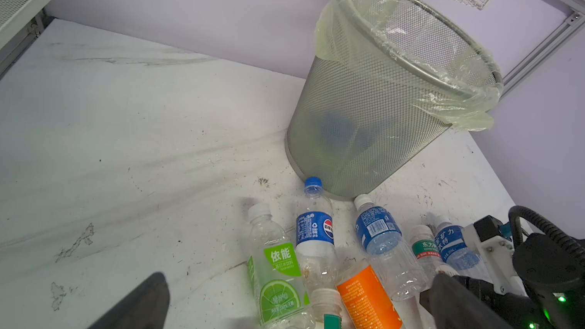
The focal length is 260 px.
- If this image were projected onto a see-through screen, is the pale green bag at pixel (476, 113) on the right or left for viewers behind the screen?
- left
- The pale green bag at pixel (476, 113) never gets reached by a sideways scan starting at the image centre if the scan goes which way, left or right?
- left
